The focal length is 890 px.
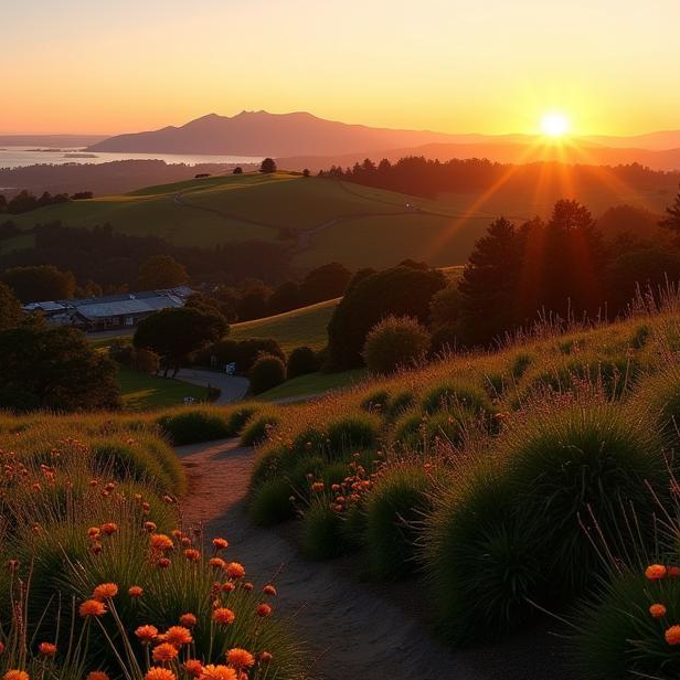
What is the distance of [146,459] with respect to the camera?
1355cm

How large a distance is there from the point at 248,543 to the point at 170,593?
607 centimetres

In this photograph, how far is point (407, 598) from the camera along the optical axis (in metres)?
7.63

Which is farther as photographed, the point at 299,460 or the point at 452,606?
the point at 299,460

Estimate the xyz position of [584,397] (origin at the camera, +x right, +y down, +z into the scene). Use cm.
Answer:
(195, 46, 737)

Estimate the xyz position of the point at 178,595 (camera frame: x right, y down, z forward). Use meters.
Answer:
(-0.91, 1.43, 5.09)

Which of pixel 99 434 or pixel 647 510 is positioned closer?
pixel 647 510

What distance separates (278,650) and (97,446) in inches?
343

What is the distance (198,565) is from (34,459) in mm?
7323

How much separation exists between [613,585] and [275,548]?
5.90m

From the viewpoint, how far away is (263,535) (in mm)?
11182

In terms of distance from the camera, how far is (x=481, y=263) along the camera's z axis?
3700 cm

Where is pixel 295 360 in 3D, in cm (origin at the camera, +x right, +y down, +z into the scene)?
(-238, 106, 4715)

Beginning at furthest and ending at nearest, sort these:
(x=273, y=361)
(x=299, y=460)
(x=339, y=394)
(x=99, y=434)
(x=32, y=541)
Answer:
(x=273, y=361)
(x=339, y=394)
(x=99, y=434)
(x=299, y=460)
(x=32, y=541)

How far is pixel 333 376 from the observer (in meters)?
40.0

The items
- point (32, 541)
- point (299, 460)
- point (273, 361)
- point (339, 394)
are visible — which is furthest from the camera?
point (273, 361)

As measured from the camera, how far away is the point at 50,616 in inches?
222

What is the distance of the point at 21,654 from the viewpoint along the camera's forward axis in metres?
3.41

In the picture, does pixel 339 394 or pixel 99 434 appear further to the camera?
pixel 339 394

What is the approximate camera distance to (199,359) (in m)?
64.8

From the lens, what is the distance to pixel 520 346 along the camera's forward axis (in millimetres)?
16094

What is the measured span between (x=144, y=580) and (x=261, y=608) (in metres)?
0.90

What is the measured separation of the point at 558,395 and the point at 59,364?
32.1 meters
